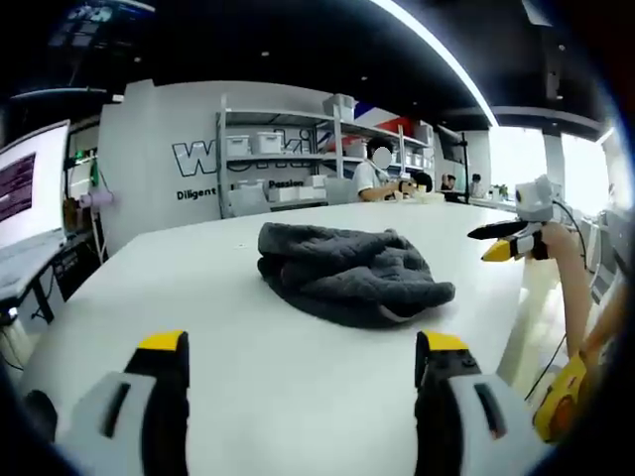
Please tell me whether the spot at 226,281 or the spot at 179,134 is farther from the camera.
The spot at 179,134.

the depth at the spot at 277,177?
~2.82 m.

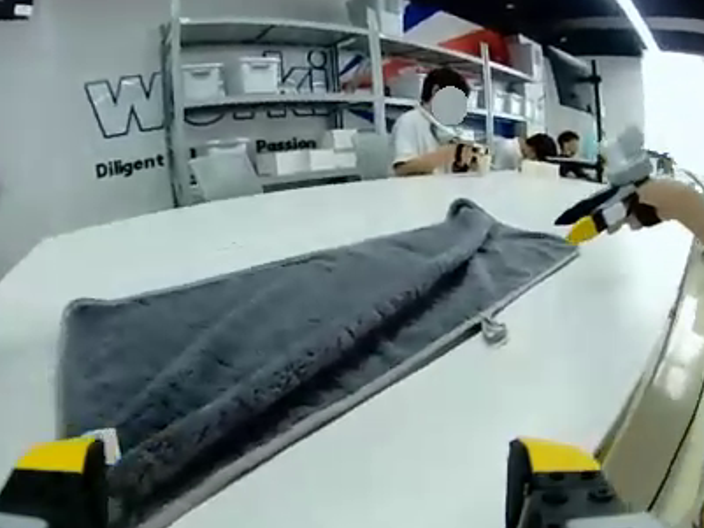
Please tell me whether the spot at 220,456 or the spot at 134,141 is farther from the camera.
The spot at 134,141.

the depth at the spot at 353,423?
~0.22 m.

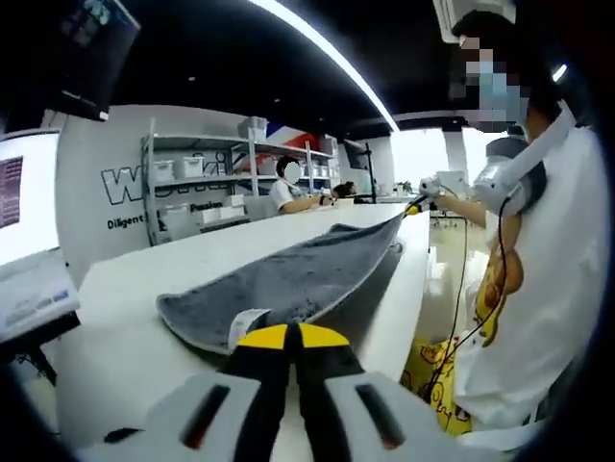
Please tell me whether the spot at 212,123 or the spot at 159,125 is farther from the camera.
The spot at 212,123.

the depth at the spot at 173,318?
~0.17 m.

